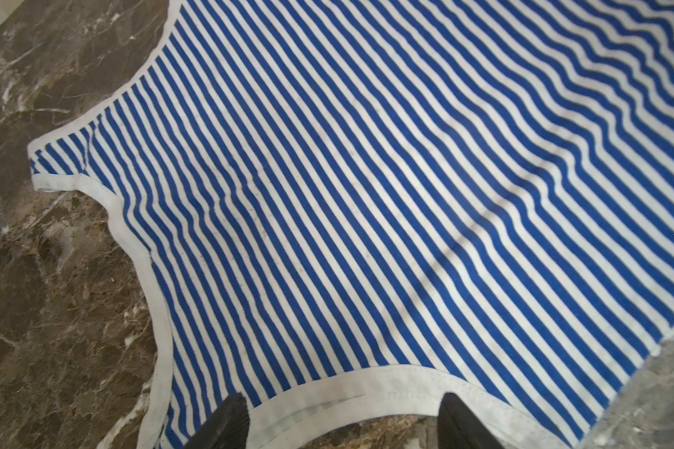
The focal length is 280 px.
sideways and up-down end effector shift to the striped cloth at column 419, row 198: 0.05 metres right; 0.04 metres up.
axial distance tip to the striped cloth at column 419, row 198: 0.10 metres.
